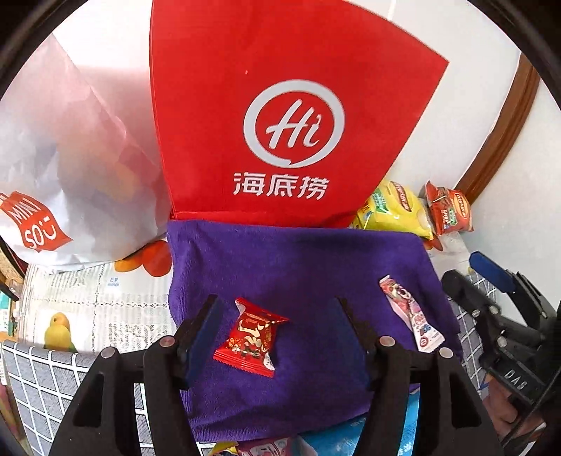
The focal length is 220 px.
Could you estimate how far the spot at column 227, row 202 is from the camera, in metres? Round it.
Its depth is about 0.22 m.

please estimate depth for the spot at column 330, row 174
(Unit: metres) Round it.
The spot at column 330, row 174 sits about 0.20 m away.

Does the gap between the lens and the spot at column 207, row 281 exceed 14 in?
No.

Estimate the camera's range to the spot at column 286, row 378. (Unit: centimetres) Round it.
Somewhere near 18 cm.

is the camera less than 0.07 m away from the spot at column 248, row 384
No.

